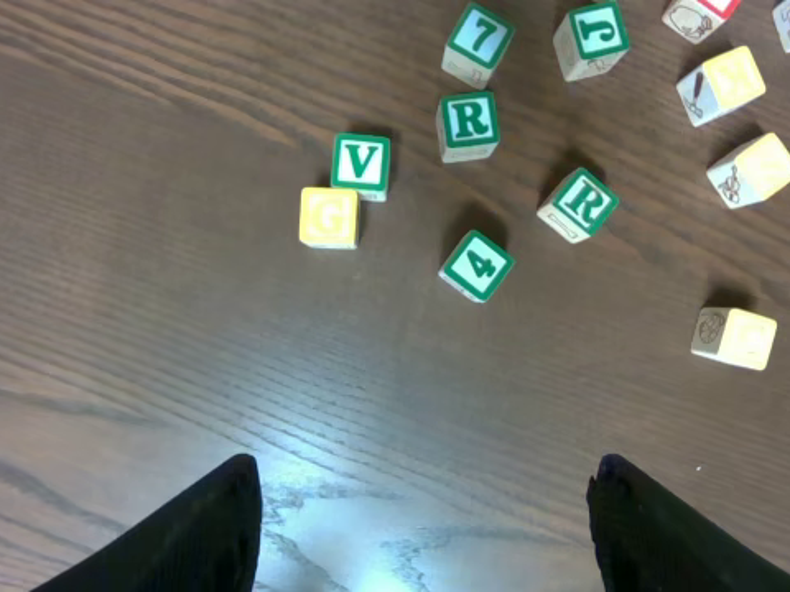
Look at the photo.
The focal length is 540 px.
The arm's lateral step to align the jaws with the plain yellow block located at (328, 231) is 0.05 metres to the left.
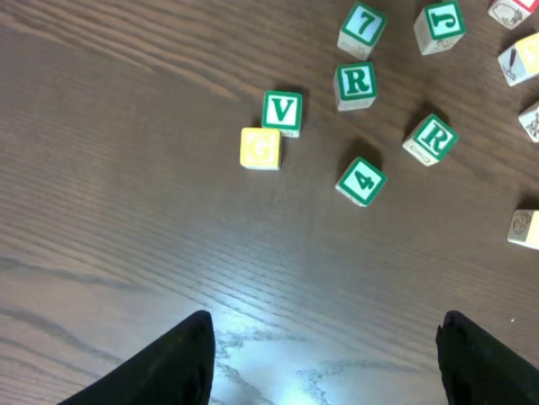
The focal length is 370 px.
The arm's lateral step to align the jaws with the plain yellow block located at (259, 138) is 0.05 metres to the left.
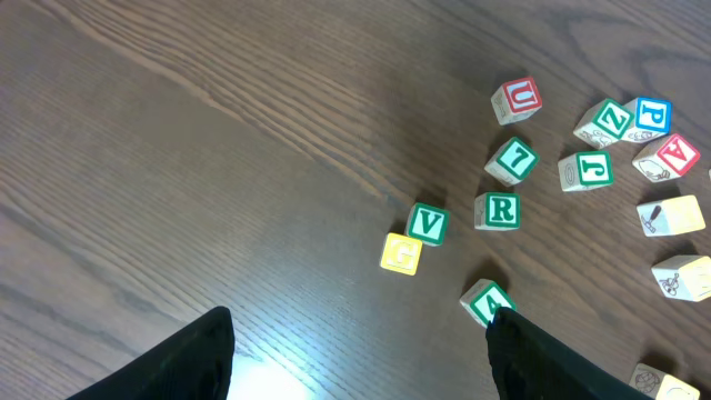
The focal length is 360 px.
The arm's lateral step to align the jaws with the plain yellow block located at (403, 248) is 0.04 metres to the right.
